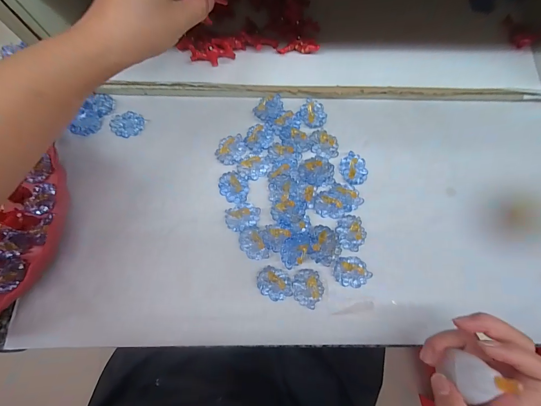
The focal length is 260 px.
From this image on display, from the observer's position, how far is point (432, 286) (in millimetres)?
286

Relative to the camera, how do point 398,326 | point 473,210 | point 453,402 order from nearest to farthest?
point 453,402 < point 398,326 < point 473,210

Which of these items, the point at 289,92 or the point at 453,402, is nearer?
the point at 453,402

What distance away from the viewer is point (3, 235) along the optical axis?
26.3 centimetres

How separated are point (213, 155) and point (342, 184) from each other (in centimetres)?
15.0

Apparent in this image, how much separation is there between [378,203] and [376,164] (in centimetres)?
4.7

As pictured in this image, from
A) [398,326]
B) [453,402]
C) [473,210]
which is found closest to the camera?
[453,402]

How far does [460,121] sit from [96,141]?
43.1 centimetres

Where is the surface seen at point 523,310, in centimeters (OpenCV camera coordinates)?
(26.4, 11.1, 28.0)

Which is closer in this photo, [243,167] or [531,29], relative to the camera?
[243,167]

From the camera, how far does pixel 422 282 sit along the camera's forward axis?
28.6cm

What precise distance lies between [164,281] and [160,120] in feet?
0.610

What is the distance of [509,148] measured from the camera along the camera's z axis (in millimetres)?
310

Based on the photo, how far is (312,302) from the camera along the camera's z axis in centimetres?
27.1

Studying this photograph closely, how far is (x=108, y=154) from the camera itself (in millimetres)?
304

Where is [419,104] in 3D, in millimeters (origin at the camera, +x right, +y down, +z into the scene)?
(178, -117, 318)

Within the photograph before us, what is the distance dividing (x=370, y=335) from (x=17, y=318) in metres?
0.352

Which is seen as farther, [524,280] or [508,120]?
[508,120]

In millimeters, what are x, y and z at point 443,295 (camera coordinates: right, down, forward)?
(183, 98, 284)

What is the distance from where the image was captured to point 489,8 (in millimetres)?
331

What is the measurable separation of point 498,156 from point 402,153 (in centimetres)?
10.7

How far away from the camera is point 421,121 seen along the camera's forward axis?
1.042ft

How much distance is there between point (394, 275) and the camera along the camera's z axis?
284 millimetres
